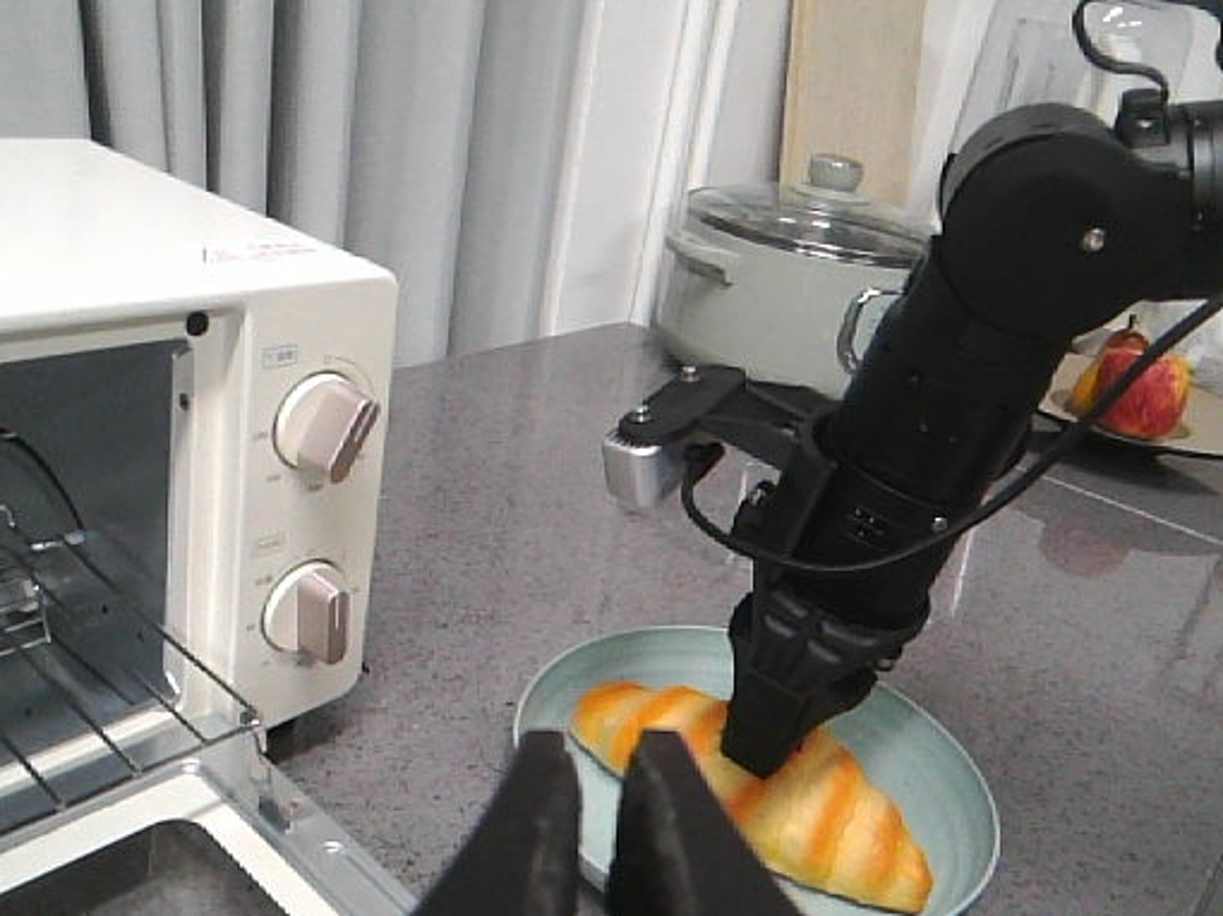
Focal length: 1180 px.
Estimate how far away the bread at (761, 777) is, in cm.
48.3
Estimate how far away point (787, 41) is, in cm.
118.3
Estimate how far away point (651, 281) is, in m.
1.132
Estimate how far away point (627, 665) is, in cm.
54.6
